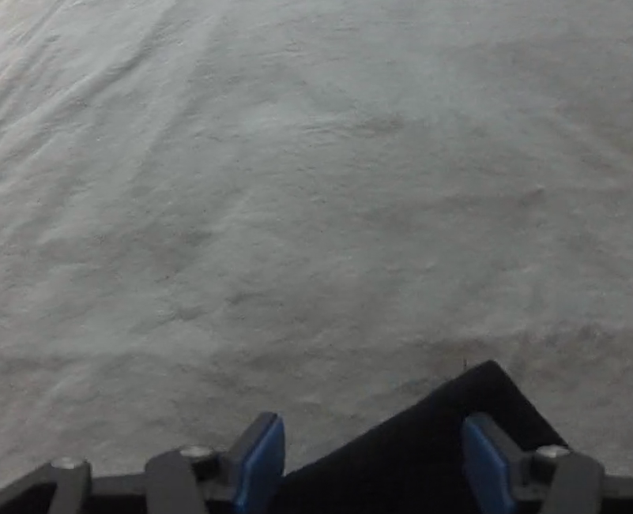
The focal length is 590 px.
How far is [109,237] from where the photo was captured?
0.856 feet

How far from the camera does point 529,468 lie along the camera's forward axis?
0.099 meters

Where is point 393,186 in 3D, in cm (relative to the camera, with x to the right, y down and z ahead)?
(3.1, -2.9, 23.8)

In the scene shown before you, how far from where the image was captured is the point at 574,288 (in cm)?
19.0

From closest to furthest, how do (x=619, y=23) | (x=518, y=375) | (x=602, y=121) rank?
(x=518, y=375)
(x=602, y=121)
(x=619, y=23)

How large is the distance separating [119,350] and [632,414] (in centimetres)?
18.4

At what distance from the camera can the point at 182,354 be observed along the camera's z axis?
21.2 cm

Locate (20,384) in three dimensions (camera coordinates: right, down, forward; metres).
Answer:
(-0.124, 0.051, 0.220)

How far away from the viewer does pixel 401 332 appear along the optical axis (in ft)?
0.644

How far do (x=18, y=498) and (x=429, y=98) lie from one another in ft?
0.791

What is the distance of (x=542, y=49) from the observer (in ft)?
0.908

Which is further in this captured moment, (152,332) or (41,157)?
(41,157)

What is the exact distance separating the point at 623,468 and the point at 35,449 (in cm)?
20.6

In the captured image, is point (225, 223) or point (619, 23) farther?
point (619, 23)

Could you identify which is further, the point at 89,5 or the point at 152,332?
the point at 89,5

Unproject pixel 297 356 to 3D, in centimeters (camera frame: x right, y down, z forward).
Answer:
(-0.7, 3.4, 20.0)

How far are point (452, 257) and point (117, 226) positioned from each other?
0.499 ft

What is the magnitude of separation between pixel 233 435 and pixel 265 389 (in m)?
0.019

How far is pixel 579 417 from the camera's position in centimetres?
16.3

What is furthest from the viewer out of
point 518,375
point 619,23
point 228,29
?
point 228,29

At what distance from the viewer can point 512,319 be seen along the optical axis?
0.620 feet

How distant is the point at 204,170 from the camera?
27.3 centimetres

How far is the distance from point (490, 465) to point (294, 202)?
0.157m
